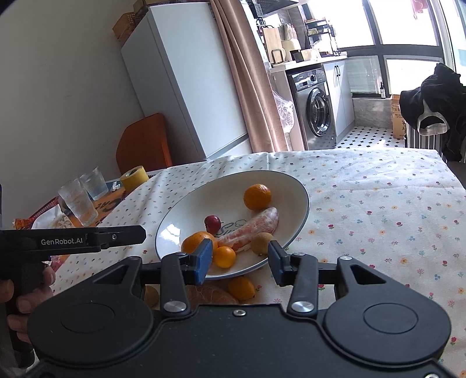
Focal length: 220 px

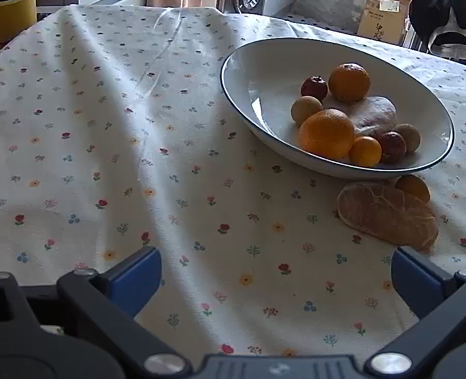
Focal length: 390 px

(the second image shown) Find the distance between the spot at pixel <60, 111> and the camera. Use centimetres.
Approx. 30.4 cm
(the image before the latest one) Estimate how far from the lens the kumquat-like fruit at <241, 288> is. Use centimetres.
Approx. 19.7 cm
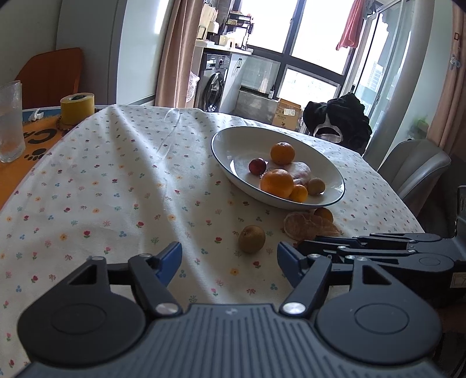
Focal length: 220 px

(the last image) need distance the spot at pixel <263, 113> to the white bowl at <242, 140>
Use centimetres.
Approx. 260.9 cm
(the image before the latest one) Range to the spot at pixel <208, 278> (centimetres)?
Approx. 21.3 cm
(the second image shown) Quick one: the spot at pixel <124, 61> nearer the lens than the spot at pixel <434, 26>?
Yes
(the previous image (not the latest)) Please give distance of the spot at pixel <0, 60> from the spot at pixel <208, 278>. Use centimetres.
Approx. 31.5 cm
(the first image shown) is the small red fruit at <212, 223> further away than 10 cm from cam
Yes
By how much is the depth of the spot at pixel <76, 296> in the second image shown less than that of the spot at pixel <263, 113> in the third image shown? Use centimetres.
265.3 cm
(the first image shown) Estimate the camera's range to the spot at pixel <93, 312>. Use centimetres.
Approx. 4.5 cm
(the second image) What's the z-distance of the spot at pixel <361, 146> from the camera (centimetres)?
Approx. 27.6 cm
